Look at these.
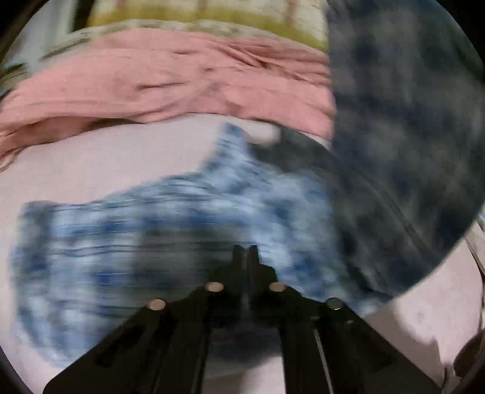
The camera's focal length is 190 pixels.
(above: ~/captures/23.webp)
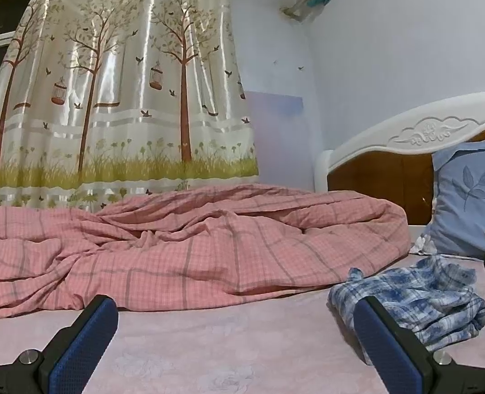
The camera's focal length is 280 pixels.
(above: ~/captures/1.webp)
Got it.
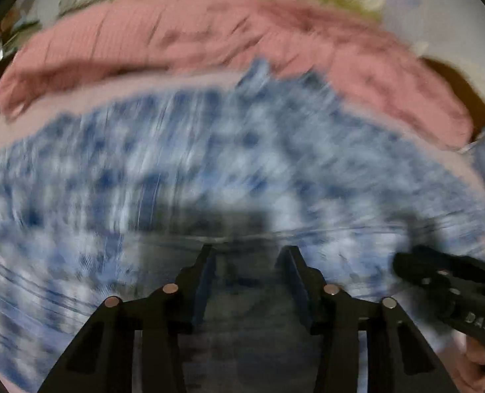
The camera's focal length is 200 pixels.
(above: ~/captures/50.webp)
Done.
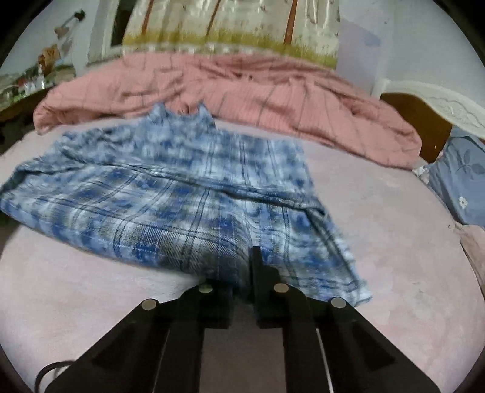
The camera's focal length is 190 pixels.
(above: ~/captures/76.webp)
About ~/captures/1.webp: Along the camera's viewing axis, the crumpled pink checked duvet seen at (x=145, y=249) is 57.3 centimeters out.
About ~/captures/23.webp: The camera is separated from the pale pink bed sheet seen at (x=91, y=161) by 22.9 centimeters.
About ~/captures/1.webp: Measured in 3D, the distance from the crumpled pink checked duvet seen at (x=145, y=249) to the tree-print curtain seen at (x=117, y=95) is 83.1 centimeters.
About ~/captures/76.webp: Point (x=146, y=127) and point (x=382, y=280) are 44.9 centimeters apart.
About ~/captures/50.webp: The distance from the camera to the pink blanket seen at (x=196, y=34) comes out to 31.7 centimeters.
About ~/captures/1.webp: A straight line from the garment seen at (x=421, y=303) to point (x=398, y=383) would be 26.7 centimeters long.
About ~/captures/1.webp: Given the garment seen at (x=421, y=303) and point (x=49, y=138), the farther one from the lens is point (x=49, y=138).
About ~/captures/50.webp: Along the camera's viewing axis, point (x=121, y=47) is 24.8 centimeters out.
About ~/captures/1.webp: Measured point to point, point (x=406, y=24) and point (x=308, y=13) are 84.7 centimeters apart.
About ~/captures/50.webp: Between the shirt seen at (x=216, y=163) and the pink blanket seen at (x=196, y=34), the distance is 34.6 centimeters.
